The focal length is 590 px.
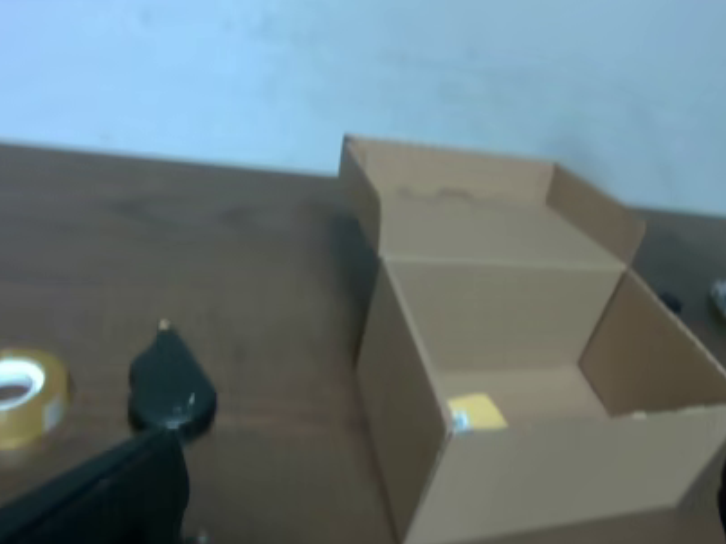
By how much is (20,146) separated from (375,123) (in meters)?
0.336

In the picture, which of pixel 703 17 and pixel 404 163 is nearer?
pixel 404 163

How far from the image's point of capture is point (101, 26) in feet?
1.795

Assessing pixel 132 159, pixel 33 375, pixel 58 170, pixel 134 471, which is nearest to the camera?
pixel 134 471

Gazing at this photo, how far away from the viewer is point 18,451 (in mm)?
330

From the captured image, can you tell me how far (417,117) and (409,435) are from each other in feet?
1.413

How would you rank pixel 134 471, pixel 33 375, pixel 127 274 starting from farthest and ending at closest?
pixel 127 274 → pixel 33 375 → pixel 134 471

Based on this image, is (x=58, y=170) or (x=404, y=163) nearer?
(x=404, y=163)

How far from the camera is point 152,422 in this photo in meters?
0.336

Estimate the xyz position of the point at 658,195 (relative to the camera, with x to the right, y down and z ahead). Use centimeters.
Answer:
(41.6, -10.8, 77.3)

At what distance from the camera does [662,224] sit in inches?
29.08

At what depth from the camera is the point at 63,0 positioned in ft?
1.744

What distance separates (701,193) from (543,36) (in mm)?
367

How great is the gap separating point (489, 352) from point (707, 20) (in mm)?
523

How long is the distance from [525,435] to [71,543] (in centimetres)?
22.8

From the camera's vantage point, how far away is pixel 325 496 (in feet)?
1.095

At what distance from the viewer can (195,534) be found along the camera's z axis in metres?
0.307

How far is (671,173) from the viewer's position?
756mm

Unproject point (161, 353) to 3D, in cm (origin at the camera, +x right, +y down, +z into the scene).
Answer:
(-12.1, 5.0, 37.9)

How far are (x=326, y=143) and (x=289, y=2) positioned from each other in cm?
14.6

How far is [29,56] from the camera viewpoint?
552 mm

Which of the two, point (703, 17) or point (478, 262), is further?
point (703, 17)

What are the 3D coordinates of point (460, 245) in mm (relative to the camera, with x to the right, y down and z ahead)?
(67, -18, 393)
